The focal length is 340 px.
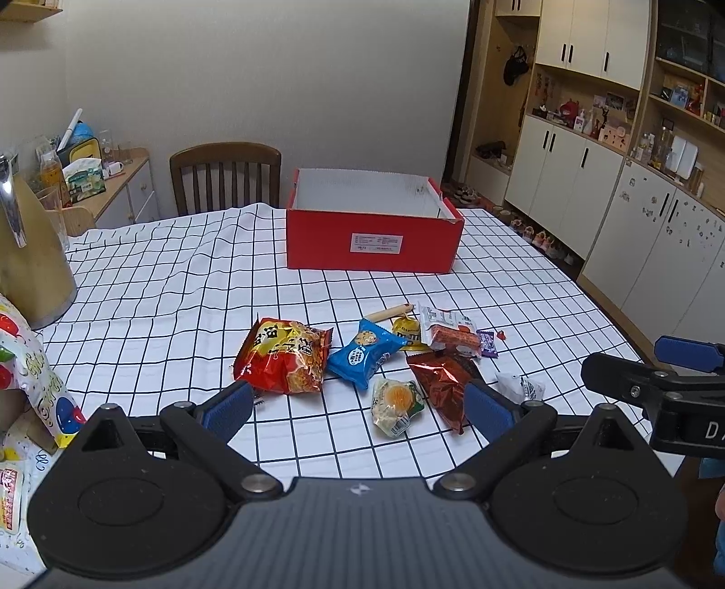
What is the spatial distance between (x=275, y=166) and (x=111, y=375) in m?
0.996

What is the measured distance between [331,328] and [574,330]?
1.358 feet

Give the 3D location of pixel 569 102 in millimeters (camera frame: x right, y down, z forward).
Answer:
(1729, -1629, 2012)

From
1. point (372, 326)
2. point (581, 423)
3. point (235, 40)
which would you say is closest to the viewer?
point (581, 423)

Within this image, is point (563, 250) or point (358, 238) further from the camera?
point (563, 250)

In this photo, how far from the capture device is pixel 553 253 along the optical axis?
7.605ft

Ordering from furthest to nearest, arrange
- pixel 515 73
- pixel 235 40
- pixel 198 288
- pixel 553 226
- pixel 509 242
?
pixel 515 73
pixel 553 226
pixel 235 40
pixel 509 242
pixel 198 288

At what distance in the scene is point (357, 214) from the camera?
49.4 centimetres

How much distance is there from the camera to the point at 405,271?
0.577 meters

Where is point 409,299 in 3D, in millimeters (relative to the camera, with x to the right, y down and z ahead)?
(79, -4, 521)

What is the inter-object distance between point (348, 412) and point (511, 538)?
326 millimetres

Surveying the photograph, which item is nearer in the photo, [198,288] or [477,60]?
[198,288]

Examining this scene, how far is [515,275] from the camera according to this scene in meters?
0.612

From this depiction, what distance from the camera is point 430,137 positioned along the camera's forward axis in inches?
54.42

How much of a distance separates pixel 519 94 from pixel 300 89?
253.1cm

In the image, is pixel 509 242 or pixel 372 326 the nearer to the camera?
pixel 372 326

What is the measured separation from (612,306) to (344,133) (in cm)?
195.7

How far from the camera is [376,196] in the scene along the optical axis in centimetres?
69.8

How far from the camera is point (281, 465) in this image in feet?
0.976

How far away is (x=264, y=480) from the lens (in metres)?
0.061

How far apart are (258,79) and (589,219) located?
2.158m

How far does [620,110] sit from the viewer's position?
1.608 meters

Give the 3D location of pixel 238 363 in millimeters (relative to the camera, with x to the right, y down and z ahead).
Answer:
(-123, 64, 331)
